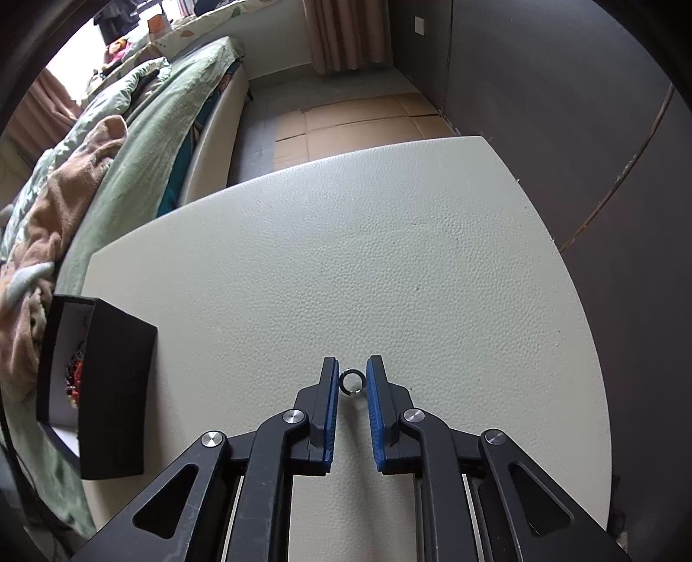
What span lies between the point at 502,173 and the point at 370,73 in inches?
56.14

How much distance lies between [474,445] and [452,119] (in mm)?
1064

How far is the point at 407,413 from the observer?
3.05 inches

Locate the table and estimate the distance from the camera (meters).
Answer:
[389, 242], 0.152 meters

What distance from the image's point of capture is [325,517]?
102 mm

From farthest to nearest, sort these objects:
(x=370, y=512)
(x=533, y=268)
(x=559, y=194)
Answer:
(x=559, y=194) → (x=533, y=268) → (x=370, y=512)

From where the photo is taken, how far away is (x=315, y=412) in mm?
81

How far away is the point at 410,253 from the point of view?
0.148 metres

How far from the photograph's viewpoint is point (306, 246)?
159 millimetres

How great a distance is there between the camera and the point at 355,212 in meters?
0.163

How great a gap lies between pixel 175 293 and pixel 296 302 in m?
0.096

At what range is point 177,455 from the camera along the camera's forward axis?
0.120 m

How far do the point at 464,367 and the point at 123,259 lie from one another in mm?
290

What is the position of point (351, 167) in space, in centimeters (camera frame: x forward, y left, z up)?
(17.9, -0.1, 9.5)

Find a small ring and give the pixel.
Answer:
(351, 381)

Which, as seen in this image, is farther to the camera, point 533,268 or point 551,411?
point 533,268

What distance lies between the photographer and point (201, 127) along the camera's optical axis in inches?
21.80

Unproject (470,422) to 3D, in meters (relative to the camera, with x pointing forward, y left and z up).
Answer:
(0.111, -0.059, -0.061)

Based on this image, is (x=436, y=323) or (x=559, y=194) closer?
(x=436, y=323)
